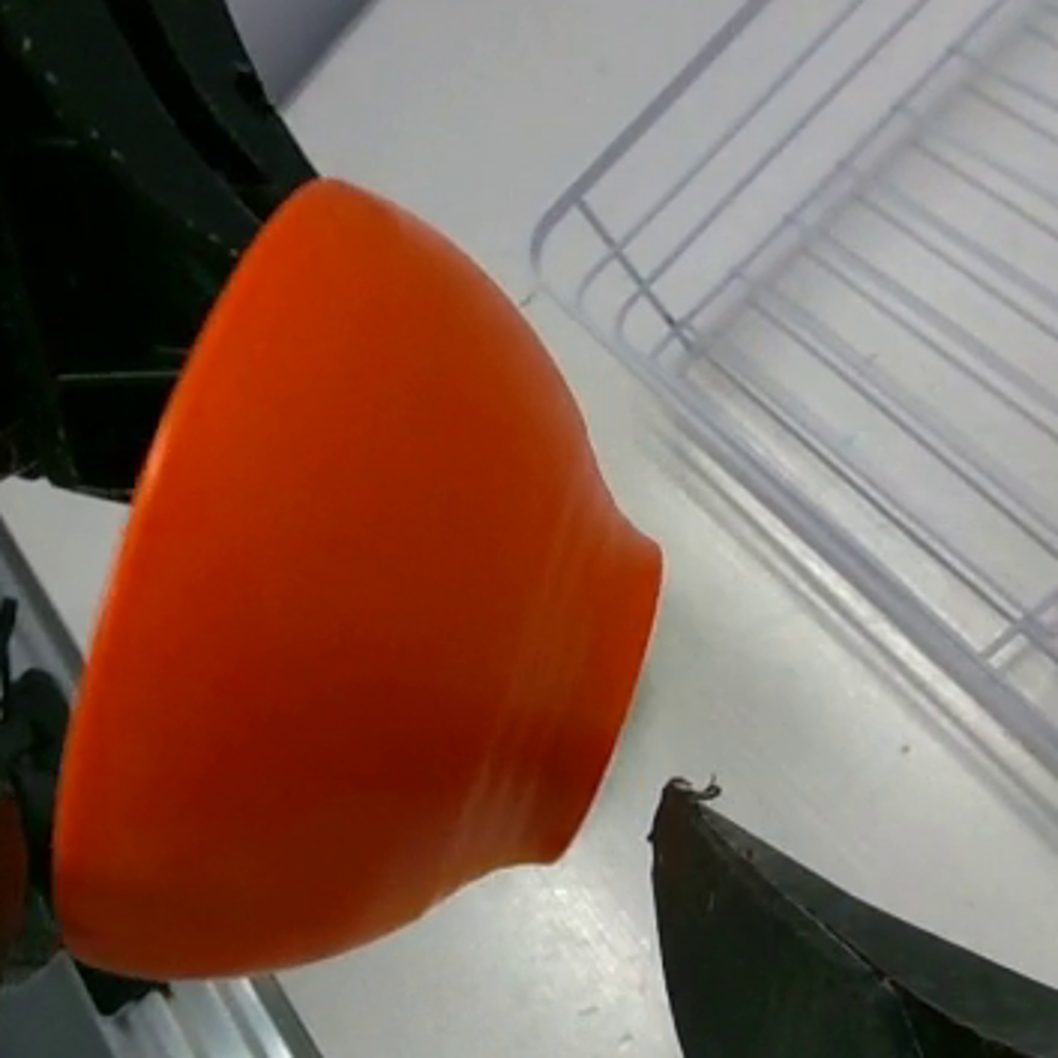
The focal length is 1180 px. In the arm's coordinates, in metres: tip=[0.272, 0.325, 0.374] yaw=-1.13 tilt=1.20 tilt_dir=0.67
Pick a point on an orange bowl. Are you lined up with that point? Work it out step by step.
Orange bowl: pixel (382, 603)
Spot straight below the gripper: (332, 820)
Error right in the picture: about 0.022 m
Error up in the picture: about 0.017 m
Picture right, in the arm's axes = (cos(yaw), sin(yaw)) = (cos(-1.13), sin(-1.13)) = (0.427, -0.904)
Picture up, in the arm's axes = (-sin(yaw), cos(yaw)) = (0.904, 0.427)
Move = error right * picture right + error up * picture up = 0.022 * (0.427, -0.904) + 0.017 * (0.904, 0.427) = (0.025, -0.013) m
New position = tip + move = (0.272, 0.325) + (0.025, -0.013) = (0.297, 0.312) m
Distance to move = sqrt(0.025^2 + (-0.013)^2) = 0.028 m
Lined up (within 0.02 m)? 0.028 >= 0.02, so no
